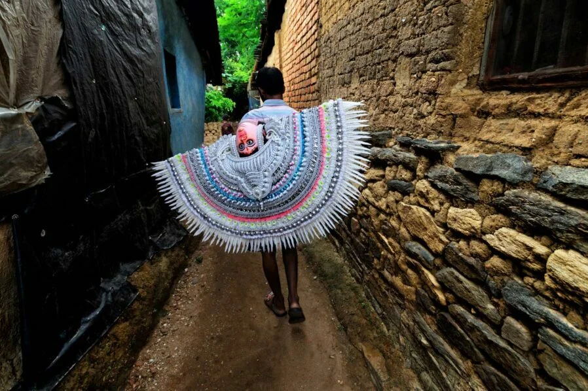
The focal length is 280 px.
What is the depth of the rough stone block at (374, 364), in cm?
180.6
